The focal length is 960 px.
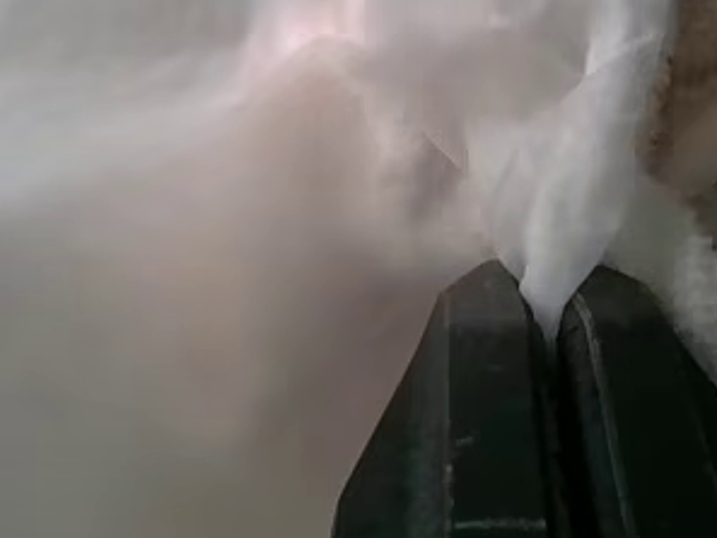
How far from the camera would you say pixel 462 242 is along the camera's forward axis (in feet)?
0.358

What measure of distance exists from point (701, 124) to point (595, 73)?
1.7 centimetres

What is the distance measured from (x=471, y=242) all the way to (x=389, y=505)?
0.048m

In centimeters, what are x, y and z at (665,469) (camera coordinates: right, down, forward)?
(2.1, 1.4, 6.4)

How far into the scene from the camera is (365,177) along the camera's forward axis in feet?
0.376

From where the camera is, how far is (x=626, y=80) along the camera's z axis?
0.089 metres

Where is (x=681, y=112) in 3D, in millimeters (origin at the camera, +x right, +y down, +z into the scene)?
(36, -17, 102)

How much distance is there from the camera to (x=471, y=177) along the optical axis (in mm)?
104

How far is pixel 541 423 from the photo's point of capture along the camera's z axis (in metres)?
0.068

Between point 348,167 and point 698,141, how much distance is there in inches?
1.61

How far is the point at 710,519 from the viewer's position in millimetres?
61

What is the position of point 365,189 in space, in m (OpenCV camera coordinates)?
(0.001, -0.010, 0.114)

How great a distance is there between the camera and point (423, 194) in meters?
0.111

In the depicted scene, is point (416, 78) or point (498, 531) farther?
point (416, 78)

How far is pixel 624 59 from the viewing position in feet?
0.295

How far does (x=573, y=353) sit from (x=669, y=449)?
13 mm

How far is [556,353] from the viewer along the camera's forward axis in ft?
0.262

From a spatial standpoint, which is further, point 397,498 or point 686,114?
point 686,114
